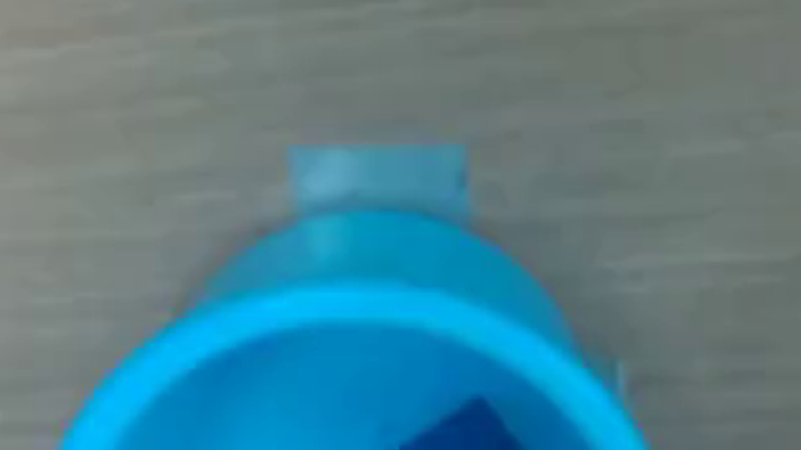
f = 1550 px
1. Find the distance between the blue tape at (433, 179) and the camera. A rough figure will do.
Around 295 mm.
